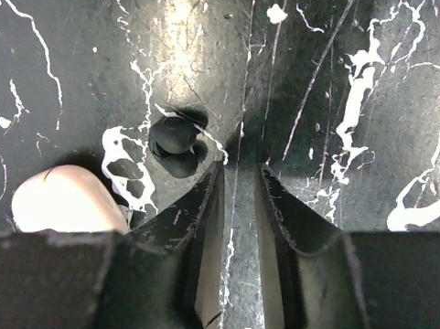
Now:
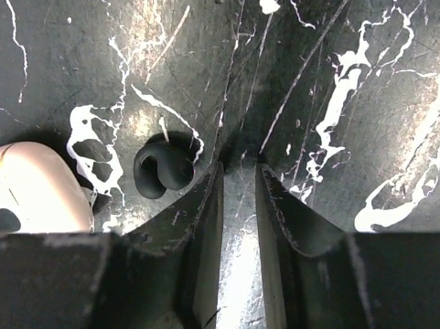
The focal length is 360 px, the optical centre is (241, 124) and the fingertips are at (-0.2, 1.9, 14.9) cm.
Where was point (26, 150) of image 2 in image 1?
[65, 172]
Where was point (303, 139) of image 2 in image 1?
[324, 142]
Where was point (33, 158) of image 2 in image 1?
[72, 179]
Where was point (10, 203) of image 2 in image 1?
[54, 222]
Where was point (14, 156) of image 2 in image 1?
[55, 178]
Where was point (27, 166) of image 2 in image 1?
[67, 187]
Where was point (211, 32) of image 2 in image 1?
[224, 46]
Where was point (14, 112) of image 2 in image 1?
[53, 139]
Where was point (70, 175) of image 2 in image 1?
[107, 194]
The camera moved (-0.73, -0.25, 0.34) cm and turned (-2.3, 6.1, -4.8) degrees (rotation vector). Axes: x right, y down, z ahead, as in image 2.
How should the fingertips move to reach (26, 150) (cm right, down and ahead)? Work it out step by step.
In image 1: (65, 172)
Lens distortion: small, but the parallax is too slight for a reliable depth
Depth ~ 14.4 cm
Right of the camera = (x - centre x) * depth / focal length = (26 - 241) * 14.4 / 360 = -8.6 cm
Down from the camera = (y - centre y) * depth / focal length = (150 - 124) * 14.4 / 360 = 1.0 cm
From the fingertips = (right, down, depth) - fingertips = (-8.6, 1.0, 14.4) - (-0.2, 1.9, 14.9) = (-8.4, -0.9, -0.5) cm
Between the fingers? no
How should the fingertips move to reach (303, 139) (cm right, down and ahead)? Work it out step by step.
In image 1: (324, 142)
Lens distortion: small
With the camera's turn undone = (324, 142) rotated by (2.3, -6.1, 4.8) degrees = (283, 132)
Shift in x = 283 - 303 = -20 px
Pixels from centre = 283 - 241 = 42 px
Depth = (focal length * move right - pixels from centre * move ahead) / shift = (360 * (-0.73) - 42 * 0.34) / (-20) = (-262.8 - 14.28) / (-20) = -277.08 / (-20) = 13.9 cm
Right of the camera = (x - centre x) * depth / focal length = (303 - 241) * 13.9 / 360 = 2.4 cm
Down from the camera = (y - centre y) * depth / focal length = (139 - 124) * 13.9 / 360 = 0.6 cm
From the fingertips = (right, down, depth) - fingertips = (2.4, 0.6, 13.9) - (-0.2, 1.9, 14.9) = (2.6, -1.3, -1.0) cm
Between the fingers? maybe
